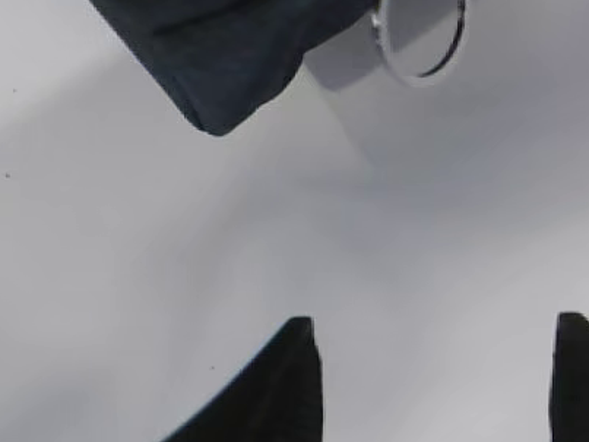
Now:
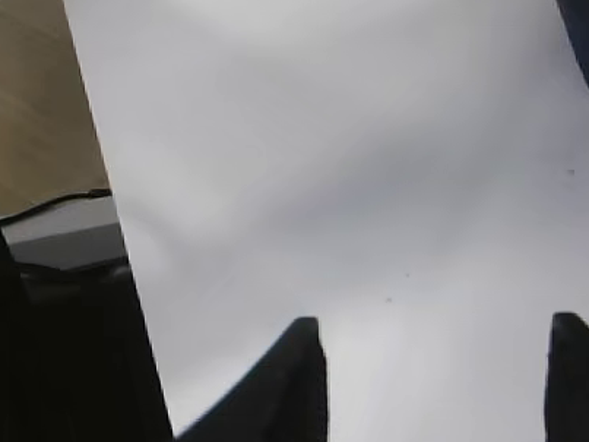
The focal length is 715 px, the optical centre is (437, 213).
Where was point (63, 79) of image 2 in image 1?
out of view
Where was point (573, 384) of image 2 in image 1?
on the gripper
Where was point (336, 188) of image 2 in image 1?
[46, 415]
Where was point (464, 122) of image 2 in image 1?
[161, 336]
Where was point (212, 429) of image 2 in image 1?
on the gripper
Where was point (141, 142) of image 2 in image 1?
out of view
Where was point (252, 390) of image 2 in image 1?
on the gripper
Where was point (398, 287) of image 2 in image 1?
out of view
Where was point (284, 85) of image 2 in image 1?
out of view
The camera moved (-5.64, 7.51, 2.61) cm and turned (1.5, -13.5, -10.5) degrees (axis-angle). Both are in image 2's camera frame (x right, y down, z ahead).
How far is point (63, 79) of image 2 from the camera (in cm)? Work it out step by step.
In image 1: out of view, so can't triangulate
Estimated depth ~ 147.1 cm
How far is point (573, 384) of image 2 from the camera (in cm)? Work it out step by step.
In image 1: it moves with the camera, so can't triangulate
Estimated depth ~ 9.5 cm
